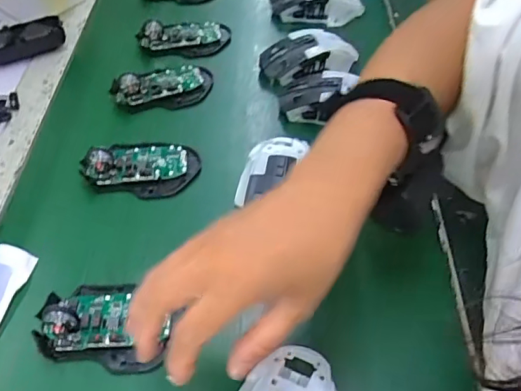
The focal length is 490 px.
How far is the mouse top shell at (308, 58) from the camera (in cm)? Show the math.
Opposite edges: (258, 75), (358, 53)
Physical size ≈ 11.7 cm
Apparent size = sqrt((358 - 258)^2 + (75 - 53)^2) = 102 px
Distance from the camera = focal length * physical size / apparent size = 490 * 11.7 / 102 = 56.2 cm
